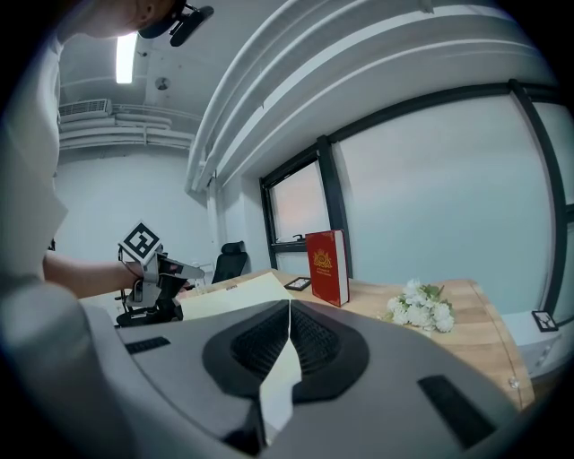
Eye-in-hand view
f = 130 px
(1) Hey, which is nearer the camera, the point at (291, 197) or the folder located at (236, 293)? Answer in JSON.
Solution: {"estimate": "folder located at (236, 293)"}
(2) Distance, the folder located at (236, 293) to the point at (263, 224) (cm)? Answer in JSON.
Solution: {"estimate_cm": 126.6}
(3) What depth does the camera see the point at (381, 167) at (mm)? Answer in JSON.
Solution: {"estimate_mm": 769}
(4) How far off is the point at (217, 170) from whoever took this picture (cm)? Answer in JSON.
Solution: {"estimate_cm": 172.9}
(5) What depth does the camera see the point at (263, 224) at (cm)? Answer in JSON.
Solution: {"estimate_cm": 160.9}
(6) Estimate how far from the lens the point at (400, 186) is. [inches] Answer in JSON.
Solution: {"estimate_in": 27.6}
